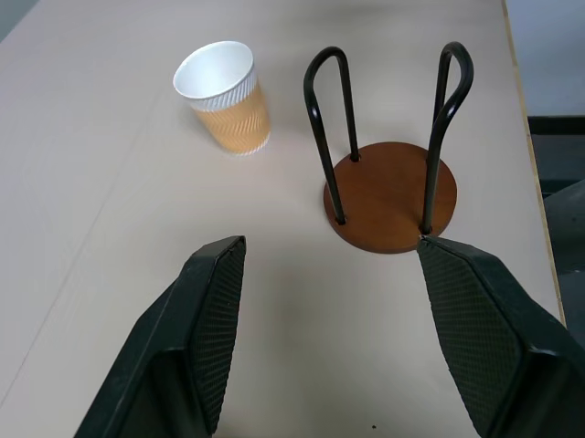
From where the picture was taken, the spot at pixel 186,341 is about 61 mm away.
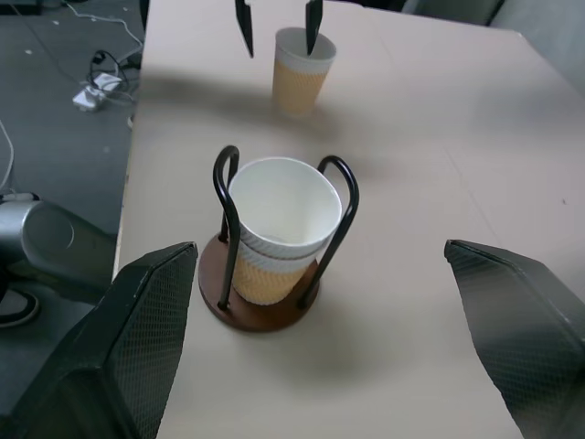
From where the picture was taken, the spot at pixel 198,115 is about 414 mm away.
